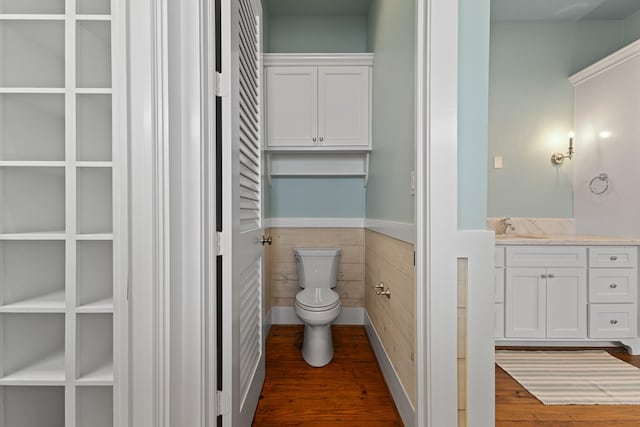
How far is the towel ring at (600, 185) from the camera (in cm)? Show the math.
Opposite edges: (599, 173), (599, 195)
Real size ≈ 18.5 cm
Size in pixels = 195 - 173 = 22 px
Focal length ≈ 340 px
Depth = focal length × real size / size in pixels = 340 × 18.5 / 22 = 285.9 cm
